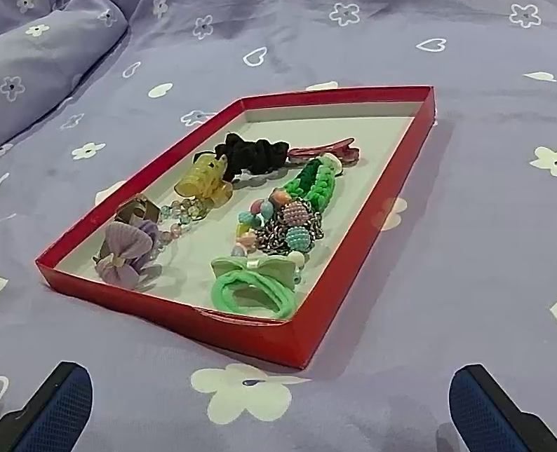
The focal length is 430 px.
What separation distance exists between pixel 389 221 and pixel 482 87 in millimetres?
218

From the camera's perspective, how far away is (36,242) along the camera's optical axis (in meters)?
0.33

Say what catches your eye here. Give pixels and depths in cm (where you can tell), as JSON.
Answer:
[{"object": "green hair tie", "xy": [254, 289]}, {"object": "purple bow", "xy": [121, 251], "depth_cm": 24.0}, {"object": "shallow red tray", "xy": [370, 237], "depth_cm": 22.7}]

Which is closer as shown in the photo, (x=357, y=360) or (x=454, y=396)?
(x=454, y=396)

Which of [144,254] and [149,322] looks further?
[144,254]

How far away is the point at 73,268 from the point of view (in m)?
0.29

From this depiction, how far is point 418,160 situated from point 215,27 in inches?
18.25

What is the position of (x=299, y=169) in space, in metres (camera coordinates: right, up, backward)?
(0.017, 0.045, -0.339)

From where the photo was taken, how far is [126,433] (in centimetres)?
13.9

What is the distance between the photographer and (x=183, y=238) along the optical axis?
0.30 metres

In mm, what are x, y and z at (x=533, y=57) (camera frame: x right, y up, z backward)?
(277, 184, -384)

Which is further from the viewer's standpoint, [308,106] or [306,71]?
[306,71]

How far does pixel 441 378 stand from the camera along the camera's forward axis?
0.490 ft

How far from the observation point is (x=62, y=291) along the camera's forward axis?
0.25 meters

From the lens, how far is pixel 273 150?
33.1 cm

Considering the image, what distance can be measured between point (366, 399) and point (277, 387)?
0.03m

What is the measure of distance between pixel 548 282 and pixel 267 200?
16.1 cm

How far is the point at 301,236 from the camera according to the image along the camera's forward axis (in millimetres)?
232
